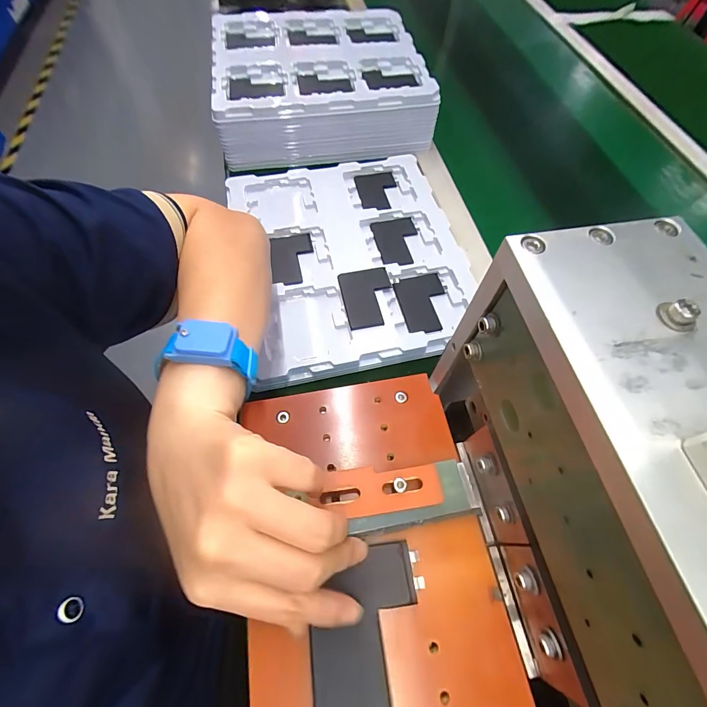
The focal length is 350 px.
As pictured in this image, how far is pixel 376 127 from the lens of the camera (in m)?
0.51

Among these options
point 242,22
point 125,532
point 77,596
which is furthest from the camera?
point 242,22

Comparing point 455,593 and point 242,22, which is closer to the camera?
point 455,593

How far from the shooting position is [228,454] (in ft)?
0.51

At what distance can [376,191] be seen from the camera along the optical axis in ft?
1.69

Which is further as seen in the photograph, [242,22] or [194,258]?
[242,22]

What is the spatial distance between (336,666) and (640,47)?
4.603 feet

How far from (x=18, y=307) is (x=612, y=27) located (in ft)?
4.25

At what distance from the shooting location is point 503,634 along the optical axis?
187 mm

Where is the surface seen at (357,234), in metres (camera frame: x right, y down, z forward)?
(0.005, -0.154, 0.454)

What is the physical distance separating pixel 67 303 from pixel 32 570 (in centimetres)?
14.9

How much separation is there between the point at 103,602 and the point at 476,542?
0.708ft

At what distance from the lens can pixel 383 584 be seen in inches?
7.57

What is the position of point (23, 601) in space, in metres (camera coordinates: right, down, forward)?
(-0.158, 0.119, 0.168)

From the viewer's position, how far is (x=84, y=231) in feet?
0.73

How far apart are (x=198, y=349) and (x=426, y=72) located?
557 mm

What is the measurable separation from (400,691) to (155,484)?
16.1 centimetres

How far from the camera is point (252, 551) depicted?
0.15 meters

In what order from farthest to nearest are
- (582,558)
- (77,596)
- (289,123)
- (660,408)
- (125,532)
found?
1. (289,123)
2. (125,532)
3. (77,596)
4. (582,558)
5. (660,408)

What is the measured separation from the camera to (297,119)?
489mm

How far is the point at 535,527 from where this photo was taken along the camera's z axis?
15.6 centimetres

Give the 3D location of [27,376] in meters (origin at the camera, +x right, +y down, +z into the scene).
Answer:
(-0.183, 0.013, 0.197)

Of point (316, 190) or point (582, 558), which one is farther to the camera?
point (316, 190)
